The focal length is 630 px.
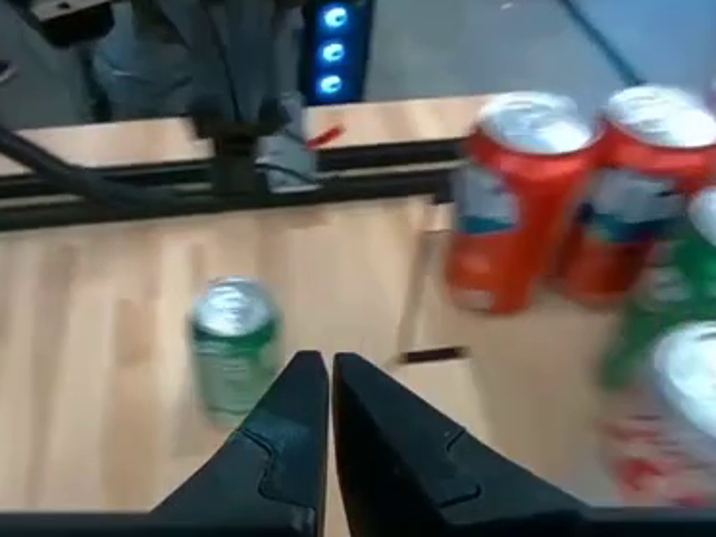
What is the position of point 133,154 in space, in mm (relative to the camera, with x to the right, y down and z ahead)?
(-267, -135, 717)

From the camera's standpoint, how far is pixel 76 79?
158.2 cm

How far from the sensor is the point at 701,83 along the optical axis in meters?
2.409

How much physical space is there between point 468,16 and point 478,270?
263.5cm

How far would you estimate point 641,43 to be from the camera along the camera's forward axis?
8.558 ft

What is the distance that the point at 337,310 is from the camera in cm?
57.9

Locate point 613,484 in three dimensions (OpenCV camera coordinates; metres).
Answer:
(0.098, 0.084, 0.253)

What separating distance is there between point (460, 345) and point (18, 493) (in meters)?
0.379

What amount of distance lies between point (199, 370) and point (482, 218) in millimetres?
227

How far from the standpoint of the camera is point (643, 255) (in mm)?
364

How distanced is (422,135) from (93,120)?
3.863 feet

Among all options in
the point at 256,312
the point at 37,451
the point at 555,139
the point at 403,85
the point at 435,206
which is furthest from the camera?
the point at 403,85

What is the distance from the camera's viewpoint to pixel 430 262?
629mm

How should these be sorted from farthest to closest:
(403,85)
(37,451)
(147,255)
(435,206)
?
(403,85) → (435,206) → (147,255) → (37,451)

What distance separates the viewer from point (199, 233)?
0.636 meters

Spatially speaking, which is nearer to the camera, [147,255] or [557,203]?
[557,203]

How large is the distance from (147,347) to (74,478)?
0.128m

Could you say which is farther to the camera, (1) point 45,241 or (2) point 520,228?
(1) point 45,241

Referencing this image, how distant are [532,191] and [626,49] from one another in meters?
2.589

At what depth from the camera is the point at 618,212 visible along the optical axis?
346 mm

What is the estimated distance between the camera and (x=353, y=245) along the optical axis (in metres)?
0.638

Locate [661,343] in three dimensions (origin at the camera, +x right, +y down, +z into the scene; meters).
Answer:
(0.110, 0.028, 0.241)

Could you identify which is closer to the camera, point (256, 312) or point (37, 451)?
point (256, 312)
